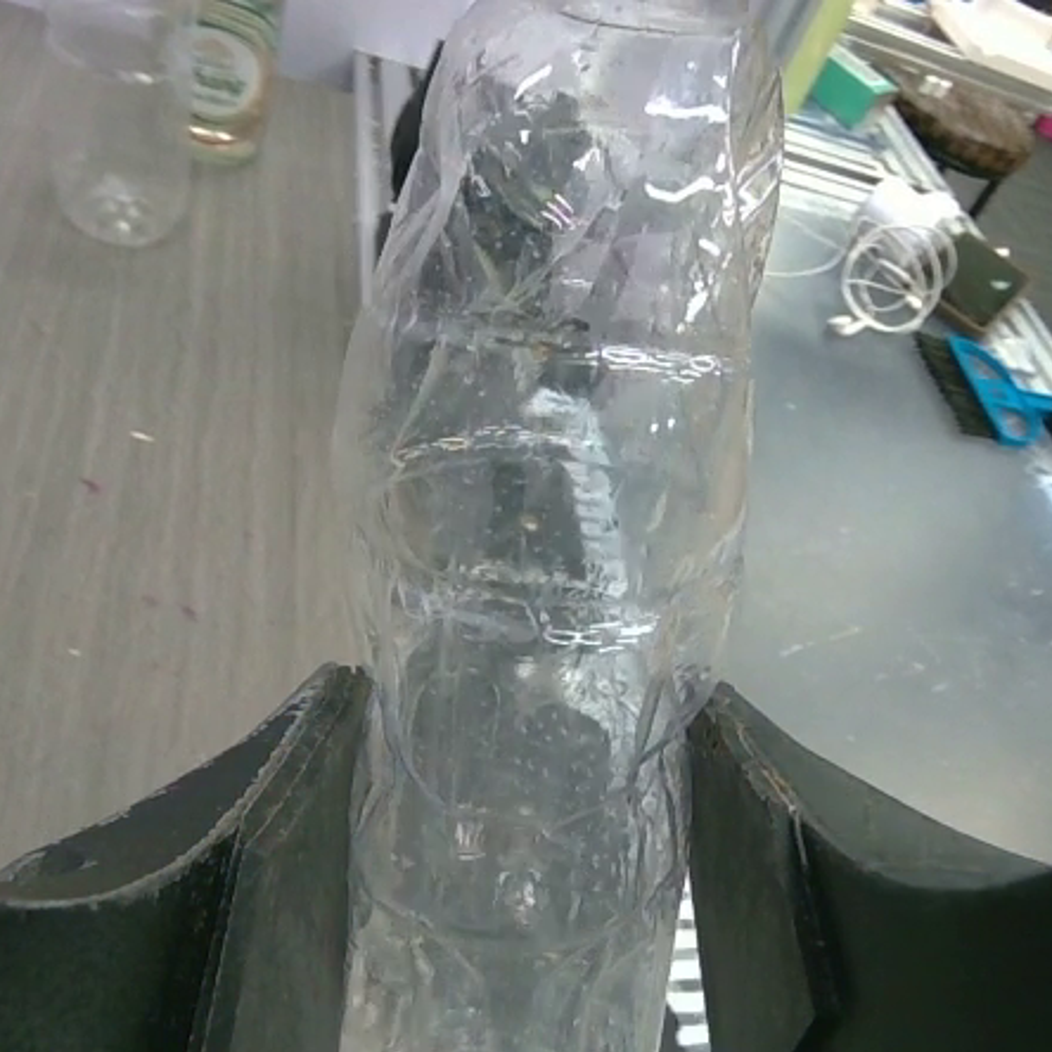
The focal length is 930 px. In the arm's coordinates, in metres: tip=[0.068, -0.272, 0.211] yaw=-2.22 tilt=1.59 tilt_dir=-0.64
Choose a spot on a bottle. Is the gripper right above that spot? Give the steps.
Bottle: pixel (539, 444)
Going straight down, the gripper lands at: (343, 1021)
Gap right in the picture ≈ -0.016 m, after correcting for the viewing angle (in raw pixels, the point is right of the landing spot)
Gap up in the picture ≈ -0.010 m, after correcting for the viewing angle (in raw pixels, the point is above the landing spot)
Picture right, in the arm's axes = (cos(yaw), sin(yaw)) = (cos(-2.22), sin(-2.22)) = (-0.605, -0.797)
Picture up, in the arm's axes = (-sin(yaw), cos(yaw)) = (0.797, -0.605)
Move = gap right × picture right + gap up × picture up = -0.016 × (-0.605, -0.797) + (-0.010) × (0.797, -0.605) = (0.002, 0.019) m
Goal = tip + move = (0.068, -0.272) + (0.002, 0.019) = (0.070, -0.253) m
Distance to move = √(0.002² + 0.019²) = 0.019 m
Lined up (within 0.02 m)? 0.019 < 0.02, so yes
